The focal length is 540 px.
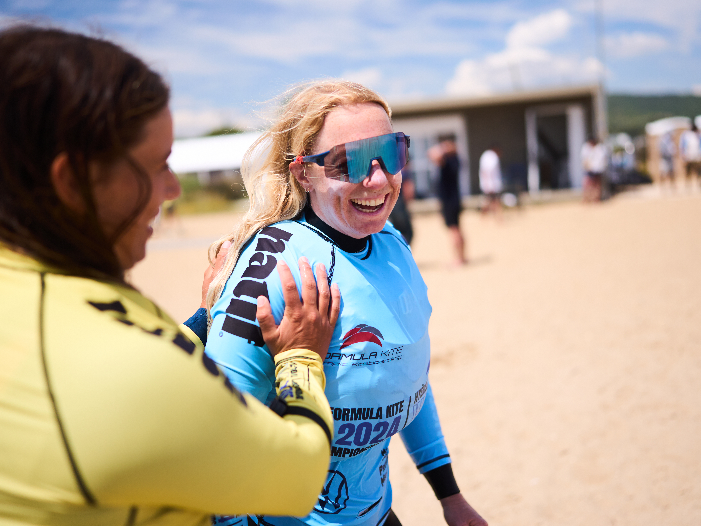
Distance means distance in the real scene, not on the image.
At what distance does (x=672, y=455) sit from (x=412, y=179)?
668 inches

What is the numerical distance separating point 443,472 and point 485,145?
2103cm

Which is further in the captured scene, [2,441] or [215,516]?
[215,516]

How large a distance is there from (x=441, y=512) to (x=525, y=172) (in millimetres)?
19451

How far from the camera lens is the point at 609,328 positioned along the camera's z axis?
584 cm

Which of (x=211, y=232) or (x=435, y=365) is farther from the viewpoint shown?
(x=211, y=232)

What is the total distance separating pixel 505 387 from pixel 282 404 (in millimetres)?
4093

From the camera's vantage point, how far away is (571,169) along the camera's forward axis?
20976 millimetres

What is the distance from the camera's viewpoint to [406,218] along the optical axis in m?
6.44

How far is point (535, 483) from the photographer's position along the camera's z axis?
3.36 meters

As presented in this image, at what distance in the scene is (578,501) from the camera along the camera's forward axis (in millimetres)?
3146

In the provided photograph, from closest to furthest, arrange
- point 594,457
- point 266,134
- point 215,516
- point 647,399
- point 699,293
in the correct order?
point 215,516, point 266,134, point 594,457, point 647,399, point 699,293

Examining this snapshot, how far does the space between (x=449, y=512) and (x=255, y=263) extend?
1.04 metres

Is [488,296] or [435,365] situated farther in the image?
[488,296]

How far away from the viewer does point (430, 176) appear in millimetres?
22005

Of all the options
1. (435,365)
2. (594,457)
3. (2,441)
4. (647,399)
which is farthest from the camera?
(435,365)

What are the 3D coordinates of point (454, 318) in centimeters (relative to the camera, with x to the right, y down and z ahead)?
(130, 70, 681)

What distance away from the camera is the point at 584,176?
17.4 metres

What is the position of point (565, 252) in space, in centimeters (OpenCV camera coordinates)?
(398, -20, 1009)

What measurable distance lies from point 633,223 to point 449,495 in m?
12.4

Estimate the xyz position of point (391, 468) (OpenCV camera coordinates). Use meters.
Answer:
(0.28, 1.43, 3.80)

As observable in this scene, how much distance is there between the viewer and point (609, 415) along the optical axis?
406 cm

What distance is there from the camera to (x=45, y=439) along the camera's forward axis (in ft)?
2.29
